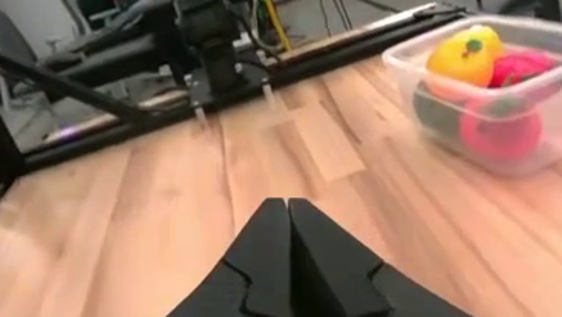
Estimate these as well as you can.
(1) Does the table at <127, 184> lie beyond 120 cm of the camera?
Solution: no
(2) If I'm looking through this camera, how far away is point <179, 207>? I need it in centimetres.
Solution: I'd estimate 52.6 cm.
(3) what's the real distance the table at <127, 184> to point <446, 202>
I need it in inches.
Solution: About 15.2 in apart.
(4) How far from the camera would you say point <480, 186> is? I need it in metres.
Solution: About 0.415 m.
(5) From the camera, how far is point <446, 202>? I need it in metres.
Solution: Somewhere near 0.410 m.
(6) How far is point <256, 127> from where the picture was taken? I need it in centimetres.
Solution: 66.0 cm from the camera.
